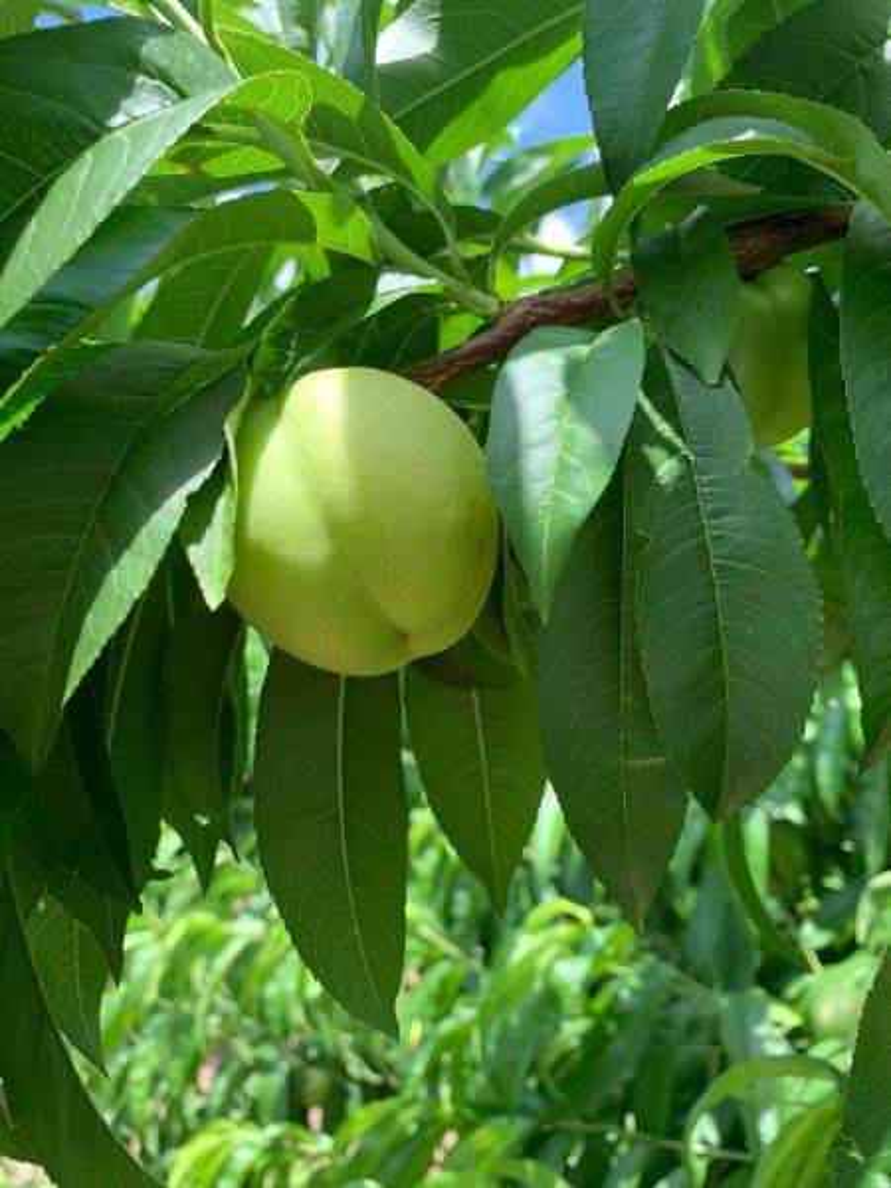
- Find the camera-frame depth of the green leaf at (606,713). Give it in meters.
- About 0.523 m.
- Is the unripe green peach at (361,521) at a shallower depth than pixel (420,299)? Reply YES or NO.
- YES
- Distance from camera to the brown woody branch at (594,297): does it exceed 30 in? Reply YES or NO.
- NO
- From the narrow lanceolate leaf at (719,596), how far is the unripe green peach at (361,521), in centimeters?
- Approximately 7.9 cm.
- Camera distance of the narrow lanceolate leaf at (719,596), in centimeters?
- Roughly 50.1 cm from the viewpoint.
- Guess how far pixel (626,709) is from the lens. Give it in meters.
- I'd say 0.524 m.
